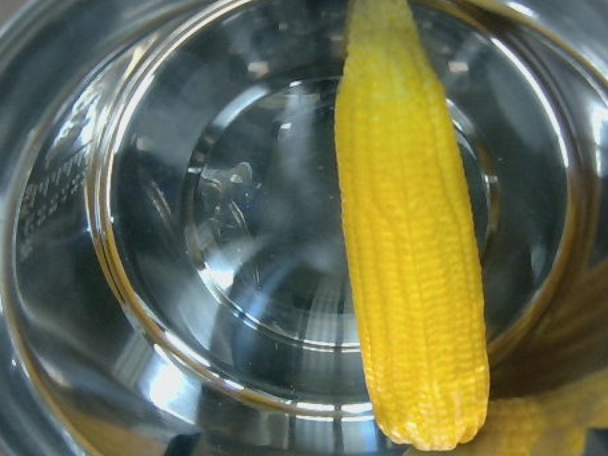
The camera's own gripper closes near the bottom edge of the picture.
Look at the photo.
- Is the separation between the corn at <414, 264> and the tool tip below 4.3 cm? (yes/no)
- no
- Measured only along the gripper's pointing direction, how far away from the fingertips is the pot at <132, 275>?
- 10.0 cm in the pointing direction.
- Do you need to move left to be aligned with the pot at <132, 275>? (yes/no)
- yes
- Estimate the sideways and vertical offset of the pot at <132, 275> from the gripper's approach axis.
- You'd move 10.0 cm to the left and 2.6 cm up.
